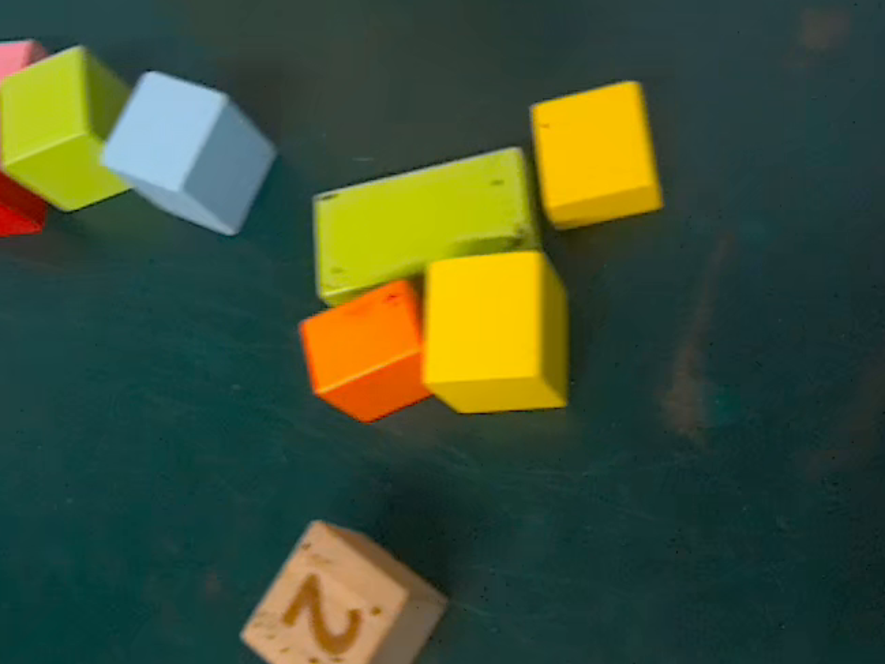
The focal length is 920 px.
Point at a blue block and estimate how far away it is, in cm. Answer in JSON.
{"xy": [184, 153], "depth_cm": 25.7}
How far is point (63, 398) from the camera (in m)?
0.278
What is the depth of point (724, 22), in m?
0.266
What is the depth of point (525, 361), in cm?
21.8
